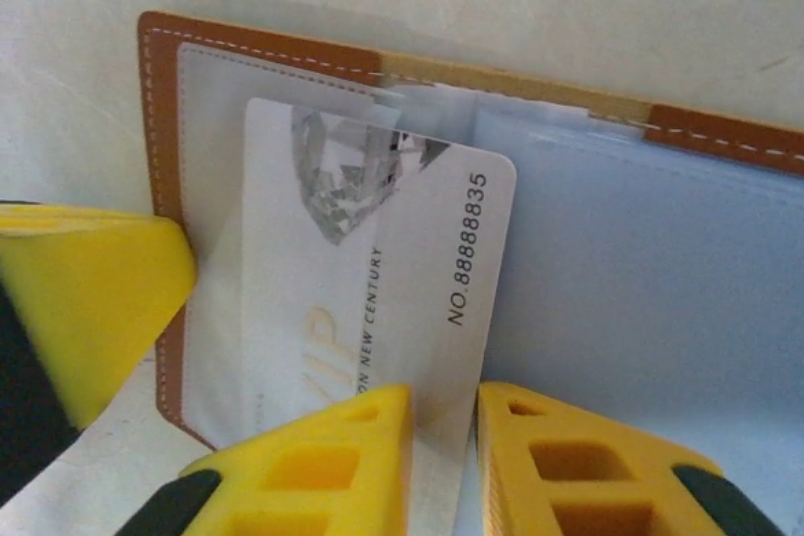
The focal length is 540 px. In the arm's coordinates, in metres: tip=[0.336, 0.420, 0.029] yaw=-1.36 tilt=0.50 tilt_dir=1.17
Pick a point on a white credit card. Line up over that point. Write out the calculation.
White credit card: pixel (400, 250)
Going straight down, the gripper lands at: (446, 408)
Gap right in the image: about -0.007 m
Gap up in the image: about 0.027 m
Image right, in the arm's axes = (cos(yaw), sin(yaw)) = (cos(-1.36), sin(-1.36)) = (0.209, -0.978)
Image up, in the arm's axes = (-sin(yaw), cos(yaw)) = (0.978, 0.209)
Move = gap right * image right + gap up * image up = -0.007 * (0.209, -0.978) + 0.027 * (0.978, 0.209) = (0.025, 0.012) m
New position = tip + move = (0.336, 0.420) + (0.025, 0.012) = (0.361, 0.432) m
Distance to move = sqrt(0.025^2 + 0.012^2) = 0.028 m
Lined up to begin with (within 0.02 m)? 0.028 >= 0.02, so no
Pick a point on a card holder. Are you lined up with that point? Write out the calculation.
Card holder: pixel (162, 125)
Going straight down, the gripper lands at: (446, 408)
Gap right in the image: about -0.067 m
Gap up in the image: about 0.048 m
Image right, in the arm's axes = (cos(yaw), sin(yaw)) = (cos(-1.36), sin(-1.36)) = (0.209, -0.978)
Image up, in the arm's axes = (-sin(yaw), cos(yaw)) = (0.978, 0.209)
Move = gap right * image right + gap up * image up = -0.067 * (0.209, -0.978) + 0.048 * (0.978, 0.209) = (0.033, 0.076) m
New position = tip + move = (0.336, 0.420) + (0.033, 0.076) = (0.369, 0.496) m
Distance to move = sqrt(0.033^2 + 0.076^2) = 0.083 m
Lined up (within 0.02 m)? 0.083 >= 0.02, so no
